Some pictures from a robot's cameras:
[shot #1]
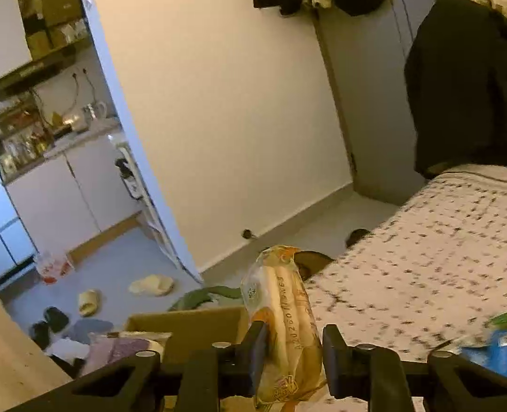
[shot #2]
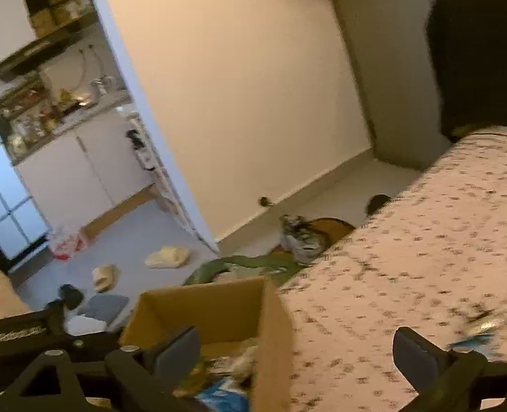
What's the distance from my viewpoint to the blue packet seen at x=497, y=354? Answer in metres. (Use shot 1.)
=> 0.24 m
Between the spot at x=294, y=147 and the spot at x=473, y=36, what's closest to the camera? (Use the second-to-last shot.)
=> the spot at x=473, y=36
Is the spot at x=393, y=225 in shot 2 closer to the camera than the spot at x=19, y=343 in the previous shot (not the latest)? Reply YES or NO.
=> YES
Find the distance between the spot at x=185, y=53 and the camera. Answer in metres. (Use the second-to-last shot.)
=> 1.24 m
